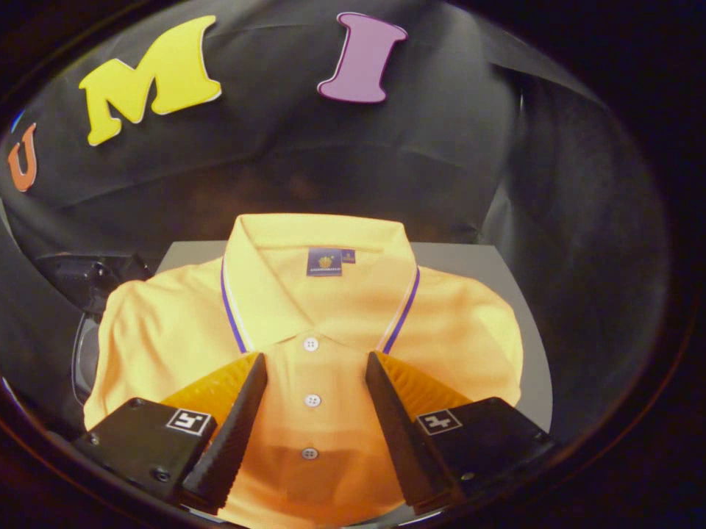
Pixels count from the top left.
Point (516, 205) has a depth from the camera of 47.8 cm.
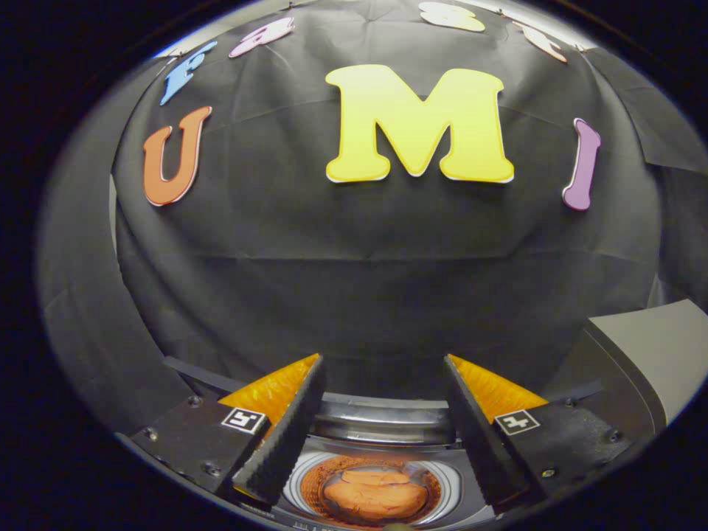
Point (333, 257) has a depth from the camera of 42.7 cm.
